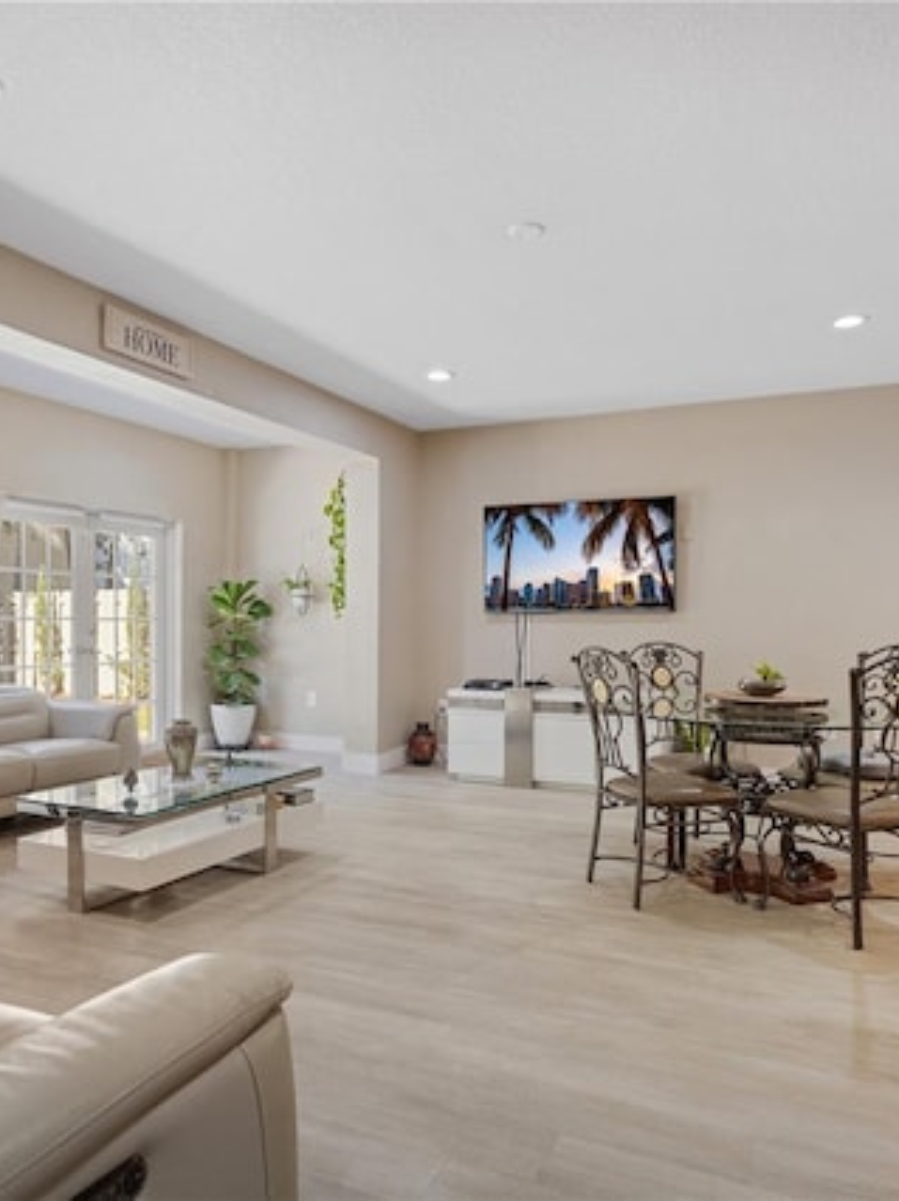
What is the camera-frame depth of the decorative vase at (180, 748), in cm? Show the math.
Edge pixels: (183, 718), (178, 779)
True size parallel to the image plane ≈ 29.3 cm
Size in the image = √((183 - 178)² + (779 - 718)²) = 61 px
Focal length ≈ 850 px
Distance from the camera = focal length × true size / size in the image = 850 × 29.3 / 61 = 408.3 cm
